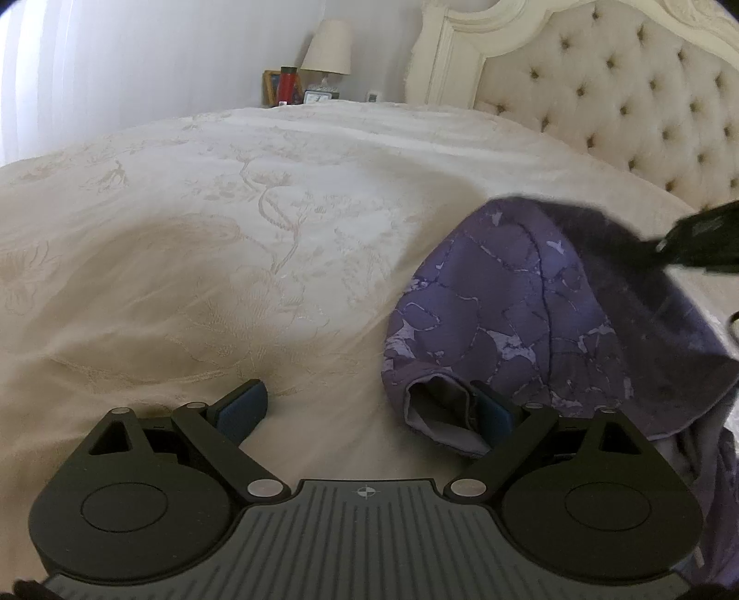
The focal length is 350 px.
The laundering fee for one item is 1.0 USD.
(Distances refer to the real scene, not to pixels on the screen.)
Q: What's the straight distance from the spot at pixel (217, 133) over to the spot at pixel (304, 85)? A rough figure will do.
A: approx 1038mm
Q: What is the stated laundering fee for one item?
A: 1.0 USD
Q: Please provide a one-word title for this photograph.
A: Bedroom
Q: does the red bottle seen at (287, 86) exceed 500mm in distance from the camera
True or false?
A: True.
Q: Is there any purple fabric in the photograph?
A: Yes, there is a piece of purple patterned fabric.
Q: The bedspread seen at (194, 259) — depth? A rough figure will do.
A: I'd estimate 163mm.
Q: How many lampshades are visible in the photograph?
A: One lampshade
